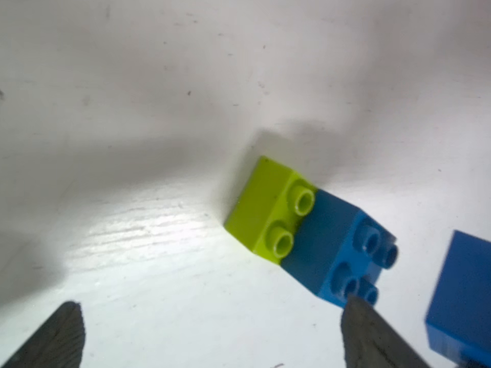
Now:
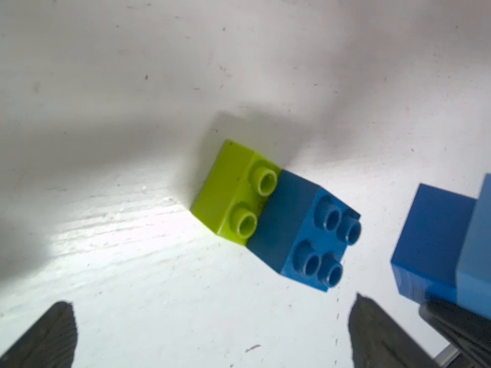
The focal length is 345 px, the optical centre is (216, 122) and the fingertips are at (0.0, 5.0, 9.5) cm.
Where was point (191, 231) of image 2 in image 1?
[224, 247]
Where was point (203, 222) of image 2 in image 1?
[237, 239]
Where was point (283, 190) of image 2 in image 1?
[321, 210]
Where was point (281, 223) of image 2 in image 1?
[318, 243]
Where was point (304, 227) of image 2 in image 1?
[343, 249]
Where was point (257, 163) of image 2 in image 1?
[295, 182]
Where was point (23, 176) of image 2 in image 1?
[68, 187]
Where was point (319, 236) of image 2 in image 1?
[357, 259]
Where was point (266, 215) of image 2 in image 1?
[302, 235]
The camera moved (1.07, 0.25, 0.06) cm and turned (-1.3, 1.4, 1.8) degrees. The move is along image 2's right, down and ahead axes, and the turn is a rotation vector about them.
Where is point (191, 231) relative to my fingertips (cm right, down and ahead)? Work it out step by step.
In image 1: (224, 247)
Lens distortion: small
With the camera's turn undone = (224, 247) rotated by (1.3, -1.4, -1.8) degrees = (219, 238)
Parallax in x = 219 − 191 = 28 px
Pixels from centre = 219 − 216 = 3 px
Depth = (focal length × move right − pixels from centre × move ahead) ÷ parallax = (345 × 1.07 − 3 × 0.06) ÷ 28 = (369.15 − 0.18) ÷ 28 = 368.97 ÷ 28 = 13.2 cm
Right of the camera ≈ -0.9 cm
Down from the camera ≈ 3.9 cm
Offset = (right, down, depth) − fingertips = (-0.9, 3.9, 13.2) − (0.0, 5.0, 9.5) = (-0.9, -1.1, 3.7) cm
Is that point where the fingertips would close? no
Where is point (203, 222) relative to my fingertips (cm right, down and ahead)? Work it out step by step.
In image 1: (237, 239)
Lens distortion: small
With the camera's turn undone = (237, 239) rotated by (1.3, -1.4, -1.8) degrees = (232, 230)
Parallax in x = 232 − 203 = 29 px
Pixels from centre = 232 − 216 = 16 px
Depth = (focal length × move right − pixels from centre × move ahead) ÷ parallax = (345 × 1.07 − 16 × 0.06) ÷ 29 = (369.15 − 0.96) ÷ 29 = 368.19 ÷ 29 = 12.7 cm
Right of the camera ≈ -0.5 cm
Down from the camera ≈ 3.4 cm
Offset = (right, down, depth) − fingertips = (-0.5, 3.4, 12.7) − (0.0, 5.0, 9.5) = (-0.5, -1.6, 3.2) cm
Is that point where the fingertips would close? no
